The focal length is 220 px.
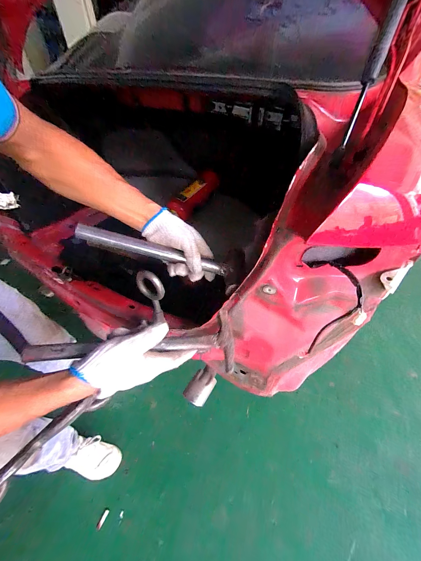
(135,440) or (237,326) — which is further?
(135,440)

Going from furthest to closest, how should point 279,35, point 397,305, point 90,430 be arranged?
point 397,305
point 90,430
point 279,35

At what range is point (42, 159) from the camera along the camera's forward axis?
1.129 feet

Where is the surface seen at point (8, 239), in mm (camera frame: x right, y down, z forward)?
(-737, -151, 805)

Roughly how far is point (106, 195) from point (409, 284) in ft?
5.524

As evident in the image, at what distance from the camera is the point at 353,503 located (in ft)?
2.476

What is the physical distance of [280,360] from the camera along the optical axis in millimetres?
490

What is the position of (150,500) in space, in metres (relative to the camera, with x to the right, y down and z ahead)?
(-0.207, 0.765, 0.767)

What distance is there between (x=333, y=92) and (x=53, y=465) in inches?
49.80

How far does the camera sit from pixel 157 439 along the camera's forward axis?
2.940ft

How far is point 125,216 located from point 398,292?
1.551 metres

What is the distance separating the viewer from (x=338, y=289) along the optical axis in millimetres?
417

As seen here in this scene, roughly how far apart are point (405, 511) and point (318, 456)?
0.290 meters

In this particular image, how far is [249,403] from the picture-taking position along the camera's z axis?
3.325ft

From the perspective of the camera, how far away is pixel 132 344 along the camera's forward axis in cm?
30.1

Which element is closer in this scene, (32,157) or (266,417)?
(32,157)

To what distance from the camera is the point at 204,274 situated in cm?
43.5

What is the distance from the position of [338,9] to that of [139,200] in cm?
60.6

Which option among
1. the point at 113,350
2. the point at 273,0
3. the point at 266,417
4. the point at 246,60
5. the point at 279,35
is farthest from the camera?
the point at 266,417

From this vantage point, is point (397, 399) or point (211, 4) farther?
point (397, 399)

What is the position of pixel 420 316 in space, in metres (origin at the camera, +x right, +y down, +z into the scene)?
(1.143, 0.196, 1.204)

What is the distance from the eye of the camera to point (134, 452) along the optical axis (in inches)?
33.52

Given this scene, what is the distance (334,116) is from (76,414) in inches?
28.34
